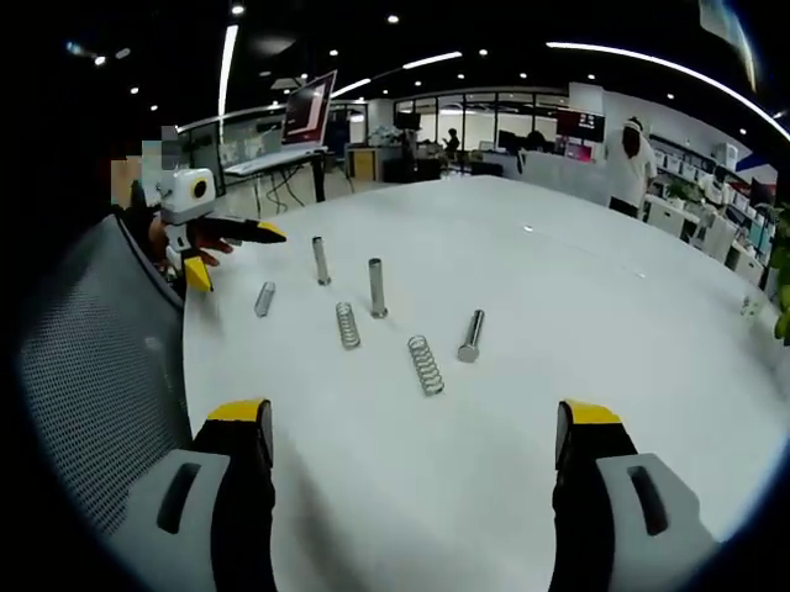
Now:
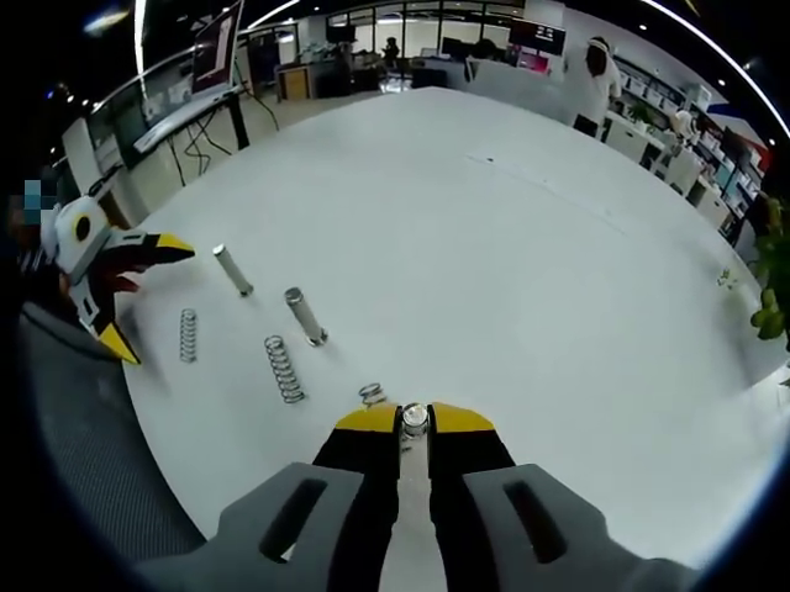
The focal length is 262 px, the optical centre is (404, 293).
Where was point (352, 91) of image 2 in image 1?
[415, 179]
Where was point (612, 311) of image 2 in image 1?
[629, 328]
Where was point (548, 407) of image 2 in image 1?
[569, 383]
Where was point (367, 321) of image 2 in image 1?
[421, 309]
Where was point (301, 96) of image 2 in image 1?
[368, 177]
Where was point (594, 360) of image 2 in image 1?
[611, 357]
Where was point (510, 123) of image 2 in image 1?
[553, 205]
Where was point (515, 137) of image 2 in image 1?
[555, 214]
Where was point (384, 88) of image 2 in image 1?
[445, 178]
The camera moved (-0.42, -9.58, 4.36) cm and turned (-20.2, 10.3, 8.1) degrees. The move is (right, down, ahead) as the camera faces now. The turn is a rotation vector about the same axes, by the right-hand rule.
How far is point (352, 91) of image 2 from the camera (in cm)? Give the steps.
In image 1: (415, 179)
Lens distortion: too large to triangulate
Depth ≈ 328.7 cm
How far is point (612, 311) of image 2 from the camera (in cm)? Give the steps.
In image 1: (629, 328)
Lens distortion: too large to triangulate
Depth ≈ 20.8 cm
